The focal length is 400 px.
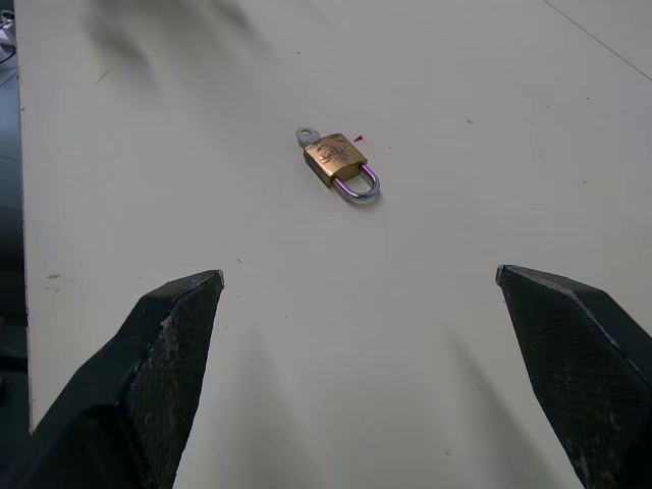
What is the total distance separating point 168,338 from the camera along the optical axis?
0.225 ft

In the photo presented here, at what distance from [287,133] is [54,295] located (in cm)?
13.4

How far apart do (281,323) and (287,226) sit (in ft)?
0.160

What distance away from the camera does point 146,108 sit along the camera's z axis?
221mm

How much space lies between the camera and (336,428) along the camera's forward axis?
5.32 inches

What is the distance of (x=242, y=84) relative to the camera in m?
0.238

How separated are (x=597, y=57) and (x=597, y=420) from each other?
0.311 metres

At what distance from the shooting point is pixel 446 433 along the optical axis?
0.444ft

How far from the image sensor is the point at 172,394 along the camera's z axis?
0.070 metres

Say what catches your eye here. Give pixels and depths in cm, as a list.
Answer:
- key [307, 136]: 21.7 cm

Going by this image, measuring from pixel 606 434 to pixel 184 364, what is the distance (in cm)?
7.3

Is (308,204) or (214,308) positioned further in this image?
(308,204)

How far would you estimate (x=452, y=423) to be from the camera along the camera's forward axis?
0.137 metres

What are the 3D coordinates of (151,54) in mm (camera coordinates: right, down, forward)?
(-108, -119, 249)

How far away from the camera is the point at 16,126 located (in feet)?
0.681

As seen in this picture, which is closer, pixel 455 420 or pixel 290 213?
pixel 455 420

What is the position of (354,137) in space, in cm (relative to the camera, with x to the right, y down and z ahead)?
(1.7, -5.9, 22.0)

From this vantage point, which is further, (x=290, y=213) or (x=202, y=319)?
(x=290, y=213)
